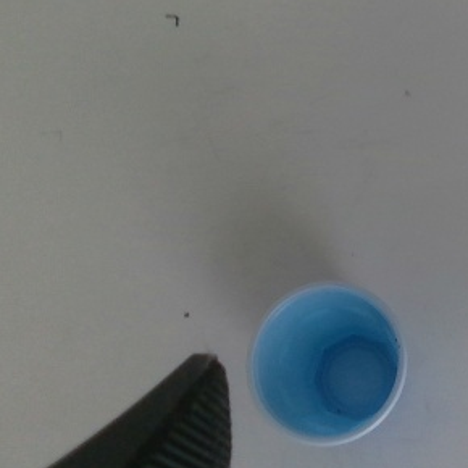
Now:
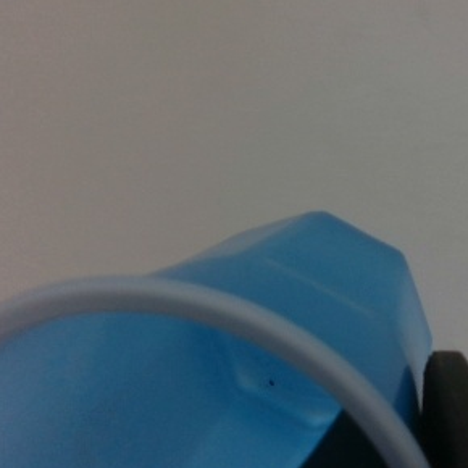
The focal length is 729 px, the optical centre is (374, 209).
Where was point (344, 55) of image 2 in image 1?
[163, 171]
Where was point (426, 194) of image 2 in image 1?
[221, 247]
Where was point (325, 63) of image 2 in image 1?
[151, 178]
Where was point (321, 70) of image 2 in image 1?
[149, 182]
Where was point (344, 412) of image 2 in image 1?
on the gripper
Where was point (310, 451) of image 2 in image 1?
on the gripper
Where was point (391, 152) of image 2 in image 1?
[196, 225]
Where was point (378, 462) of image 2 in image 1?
on the gripper
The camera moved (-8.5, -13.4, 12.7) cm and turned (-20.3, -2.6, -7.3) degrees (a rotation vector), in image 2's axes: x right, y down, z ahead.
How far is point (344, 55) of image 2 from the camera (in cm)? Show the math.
Same point in image 1: (163, 171)
Lens distortion: small
Corrected for the turn = (163, 171) rotated by (20.3, 2.6, 7.3) degrees = (205, -130)
Parallax in y = -130 − 55 = -185 px
Pixels from centre = -130 − 209 = -339 px
Depth = (focal length × move down − pixels from centre × move ahead) / parallax = (729 × (-13.4) − (-339) × 12.7) / (-185) = (-9768.6 − (-4305.3)) / (-185) = -5463.3 / (-185) = 29.5 cm
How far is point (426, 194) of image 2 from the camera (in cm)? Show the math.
Same point in image 1: (221, 247)
Lens distortion: small
Corrected for the turn = (221, 247) rotated by (20.3, 2.6, 7.3) degrees = (262, -36)
Parallax in y = -36 − 194 = -230 px
Pixels from centre = -36 − 209 = -245 px
Depth = (focal length × move down − pixels from centre × move ahead) / parallax = (729 × (-13.4) − (-245) × 12.7) / (-230) = (-9768.6 − (-3111.5)) / (-230) = -6657.1 / (-230) = 28.9 cm
